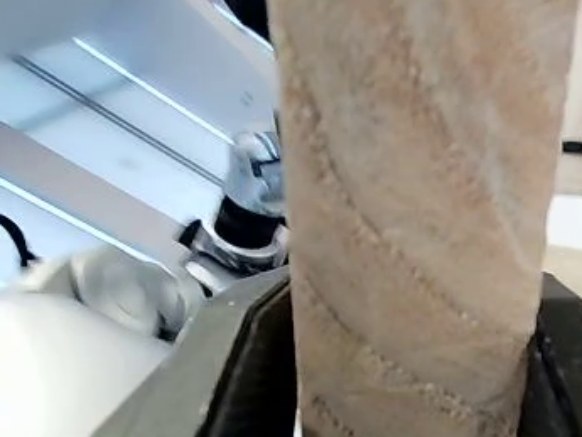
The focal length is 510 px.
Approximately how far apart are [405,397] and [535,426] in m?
0.02

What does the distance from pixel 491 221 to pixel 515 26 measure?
0.90 inches

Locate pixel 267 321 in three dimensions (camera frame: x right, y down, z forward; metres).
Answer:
(-0.003, 0.015, 0.074)

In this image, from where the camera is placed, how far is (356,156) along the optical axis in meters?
0.06

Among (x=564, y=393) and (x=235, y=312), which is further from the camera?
(x=235, y=312)

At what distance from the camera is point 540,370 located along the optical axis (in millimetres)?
59

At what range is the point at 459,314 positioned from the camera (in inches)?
2.49

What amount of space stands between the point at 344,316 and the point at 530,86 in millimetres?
36

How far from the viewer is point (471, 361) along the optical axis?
0.213ft

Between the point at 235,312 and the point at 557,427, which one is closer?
the point at 557,427

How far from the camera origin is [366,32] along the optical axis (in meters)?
0.06

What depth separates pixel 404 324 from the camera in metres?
0.07

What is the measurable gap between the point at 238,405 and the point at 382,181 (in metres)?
0.03

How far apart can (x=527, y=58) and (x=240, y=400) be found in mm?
53

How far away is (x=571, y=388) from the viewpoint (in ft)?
0.18

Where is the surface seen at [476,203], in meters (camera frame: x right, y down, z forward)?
(0.023, -0.002, 0.060)

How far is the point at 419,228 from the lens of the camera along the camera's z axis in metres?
0.06

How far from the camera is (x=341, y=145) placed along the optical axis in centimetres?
6.2

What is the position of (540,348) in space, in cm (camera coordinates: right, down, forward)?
(3.2, 1.7, 6.1)
